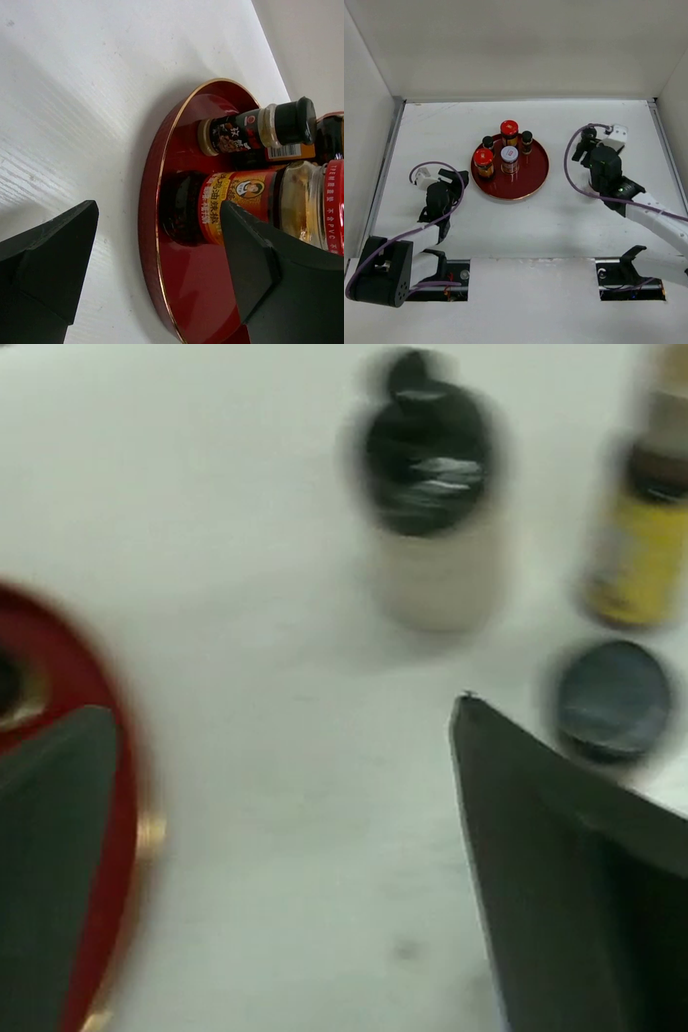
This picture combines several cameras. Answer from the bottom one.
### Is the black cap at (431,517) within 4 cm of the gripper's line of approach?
no

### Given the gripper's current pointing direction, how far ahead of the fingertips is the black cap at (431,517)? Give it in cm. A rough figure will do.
13 cm

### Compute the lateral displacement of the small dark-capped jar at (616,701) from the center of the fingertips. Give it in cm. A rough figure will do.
right: 10 cm

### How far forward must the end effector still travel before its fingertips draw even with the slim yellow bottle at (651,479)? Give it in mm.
120 mm

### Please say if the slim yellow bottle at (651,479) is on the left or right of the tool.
right

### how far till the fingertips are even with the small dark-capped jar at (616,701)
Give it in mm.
49 mm

